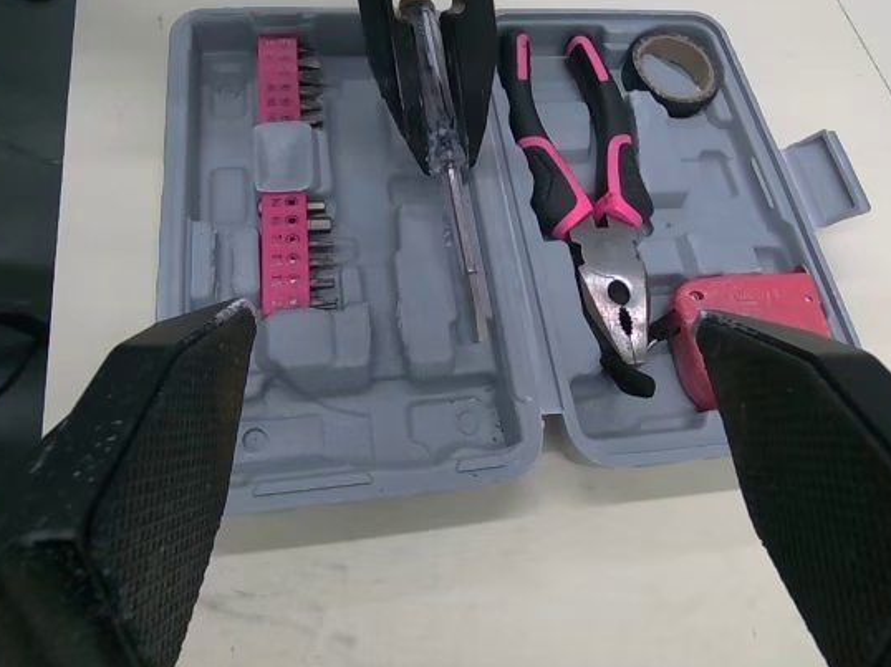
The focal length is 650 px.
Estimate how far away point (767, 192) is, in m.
0.269
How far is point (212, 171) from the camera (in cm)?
24.8
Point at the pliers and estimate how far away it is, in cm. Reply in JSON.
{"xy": [600, 225], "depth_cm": 25.5}
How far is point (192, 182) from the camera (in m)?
0.240
